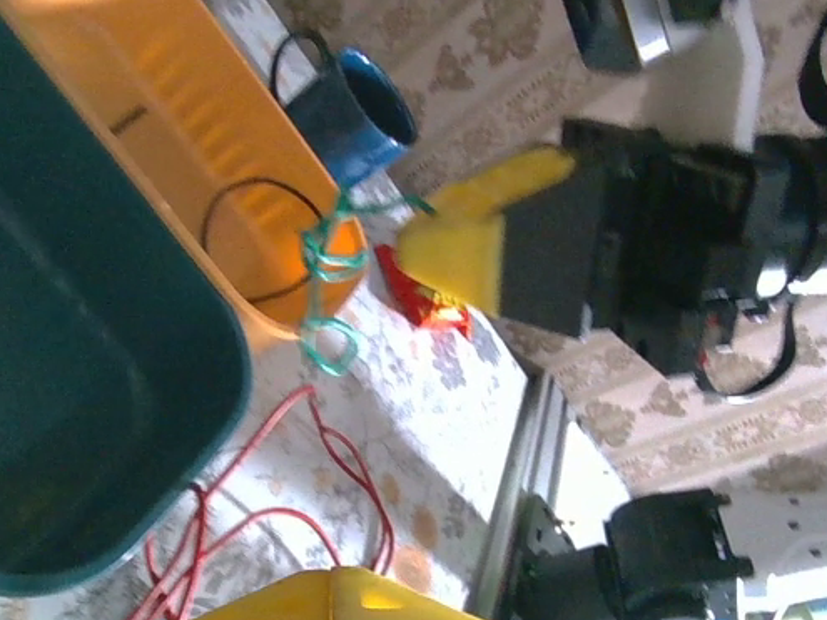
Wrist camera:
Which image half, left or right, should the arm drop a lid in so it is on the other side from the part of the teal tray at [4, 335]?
right

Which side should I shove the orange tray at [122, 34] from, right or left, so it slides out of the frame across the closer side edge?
right

